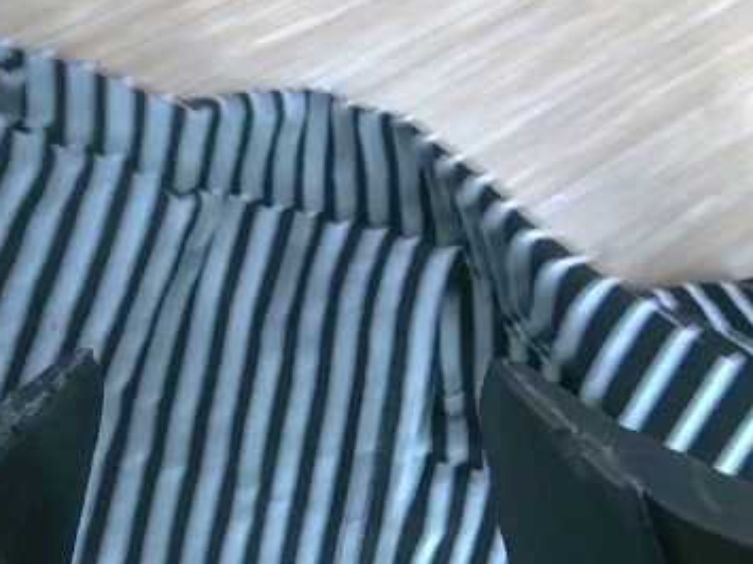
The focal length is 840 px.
In camera coordinates, the striped cloth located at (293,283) has a depth of 22.9 cm.
The side offset from the fingertips to the striped cloth works out to 0.2 cm left.
